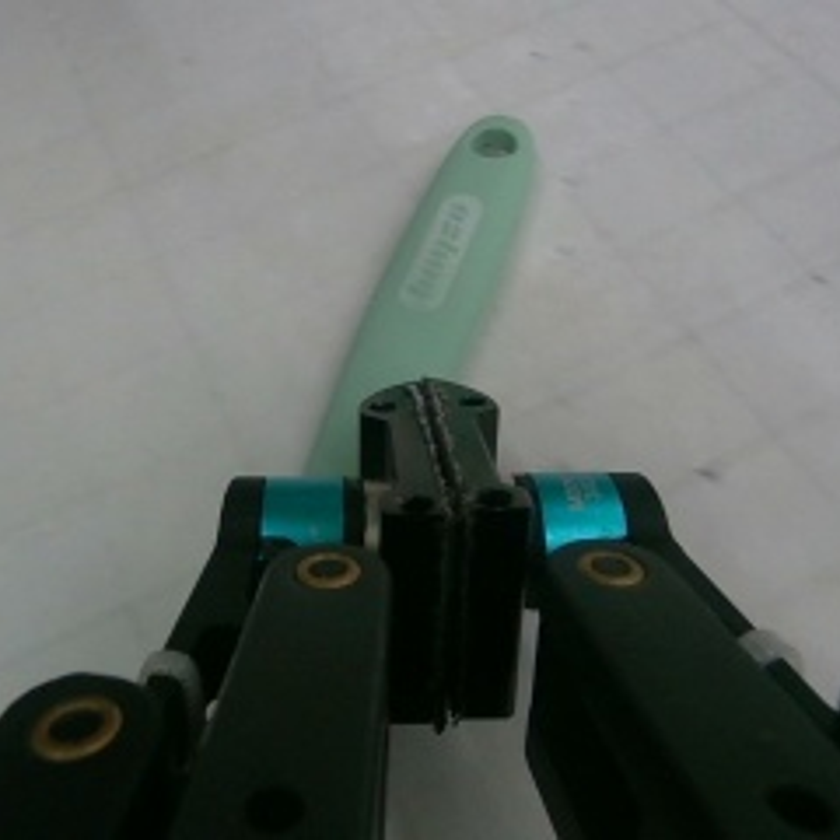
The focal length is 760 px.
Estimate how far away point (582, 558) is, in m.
0.07
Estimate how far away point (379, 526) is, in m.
0.07
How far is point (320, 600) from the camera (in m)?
0.06
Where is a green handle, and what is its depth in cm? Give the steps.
Location: (442, 274)
Endpoints: (380, 281), (477, 329)
Apparent size = sqrt((477 - 380)**2 + (329 - 281)**2) = 108 px
Physical size ~ 1.8 cm
Depth = focal length * physical size / apparent size = 760 * 1.8 / 108 = 12.7 cm
